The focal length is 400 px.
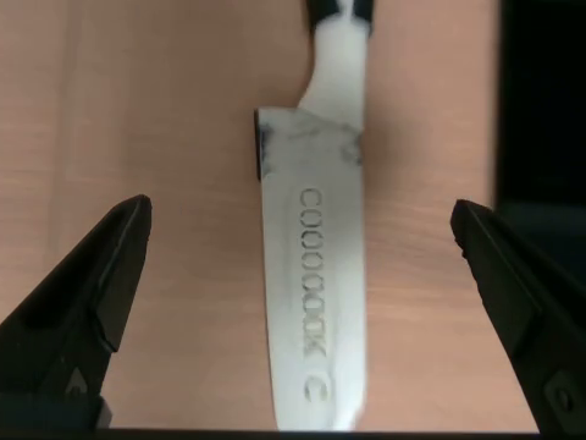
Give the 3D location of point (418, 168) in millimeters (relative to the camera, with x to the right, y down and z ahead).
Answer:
(63, -26, 203)

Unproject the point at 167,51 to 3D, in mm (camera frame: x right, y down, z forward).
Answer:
(-62, -83, 194)

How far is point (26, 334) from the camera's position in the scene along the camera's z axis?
0.07 meters

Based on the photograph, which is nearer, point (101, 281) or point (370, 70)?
point (101, 281)

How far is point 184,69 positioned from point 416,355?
18.0 centimetres

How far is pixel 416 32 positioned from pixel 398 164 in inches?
2.82

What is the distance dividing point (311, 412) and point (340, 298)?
51 mm

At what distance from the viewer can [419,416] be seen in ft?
0.63

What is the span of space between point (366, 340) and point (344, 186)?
74 mm

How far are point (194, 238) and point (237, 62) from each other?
0.09 metres

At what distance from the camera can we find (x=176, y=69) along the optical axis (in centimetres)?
19.4

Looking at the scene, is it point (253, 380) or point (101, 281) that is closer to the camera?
point (101, 281)

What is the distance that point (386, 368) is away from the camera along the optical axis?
19.2cm

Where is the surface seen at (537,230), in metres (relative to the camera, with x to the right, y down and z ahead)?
(0.125, 0.005, 0.208)

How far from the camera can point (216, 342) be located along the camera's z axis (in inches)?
7.22

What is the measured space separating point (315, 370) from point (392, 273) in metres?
0.06

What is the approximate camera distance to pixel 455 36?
21.2 centimetres

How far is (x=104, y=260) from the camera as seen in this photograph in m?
0.09

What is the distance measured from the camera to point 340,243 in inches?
7.34

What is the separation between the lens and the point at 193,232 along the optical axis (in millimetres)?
187

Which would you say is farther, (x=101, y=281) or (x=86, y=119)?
(x=86, y=119)
